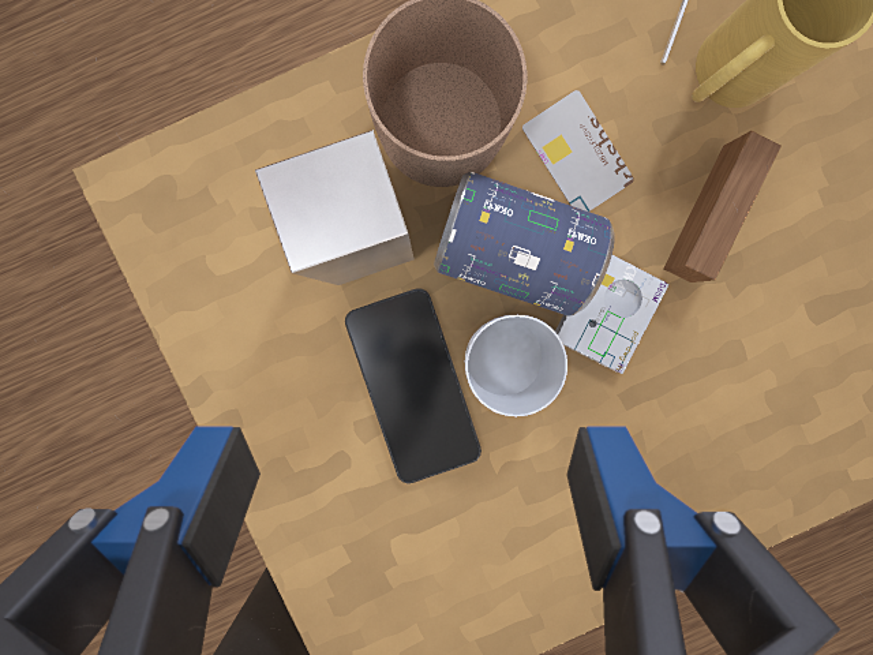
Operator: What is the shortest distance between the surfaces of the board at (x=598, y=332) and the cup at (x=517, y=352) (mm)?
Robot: 11 millimetres
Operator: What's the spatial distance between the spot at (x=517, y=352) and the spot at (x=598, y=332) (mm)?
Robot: 65 millimetres
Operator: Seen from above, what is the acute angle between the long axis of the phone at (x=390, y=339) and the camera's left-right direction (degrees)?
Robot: 72 deg
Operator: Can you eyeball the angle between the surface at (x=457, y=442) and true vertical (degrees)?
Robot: 90 deg
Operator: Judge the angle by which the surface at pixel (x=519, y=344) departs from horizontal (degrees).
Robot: 0 deg
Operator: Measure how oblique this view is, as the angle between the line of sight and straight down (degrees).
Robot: 3 deg
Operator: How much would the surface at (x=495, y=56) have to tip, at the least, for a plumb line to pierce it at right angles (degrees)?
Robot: 89 deg
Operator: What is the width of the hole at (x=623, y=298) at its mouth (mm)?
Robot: 30 millimetres
